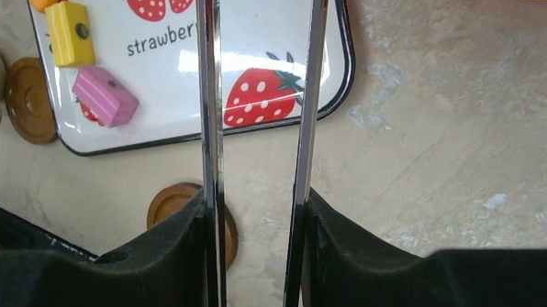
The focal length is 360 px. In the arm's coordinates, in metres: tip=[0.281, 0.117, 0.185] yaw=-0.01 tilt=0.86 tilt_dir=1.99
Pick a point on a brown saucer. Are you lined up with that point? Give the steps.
Brown saucer: at (29, 112)
Going straight down, the gripper lands at: (345, 142)
Gap right in the image ≈ -0.402 m
Gap up in the image ≈ 0.022 m
Image right, in the arm's axes = (cos(yaw), sin(yaw)) = (cos(-0.01), sin(-0.01)) = (1.000, -0.010)
Image up, in the arm's axes = (-sin(yaw), cos(yaw)) = (0.010, 1.000)
Move = gap right * image right + gap up * image up = -0.402 * (1.000, -0.010) + 0.022 * (0.010, 1.000) = (-0.402, 0.026) m
Target = tip + move = (0.281, 0.117) + (-0.402, 0.026) = (-0.121, 0.143) m
Length of the move = sqrt((-0.402)^2 + 0.026^2) = 0.403 m
Lined up (within 0.02 m)? 0.403 >= 0.02, so no
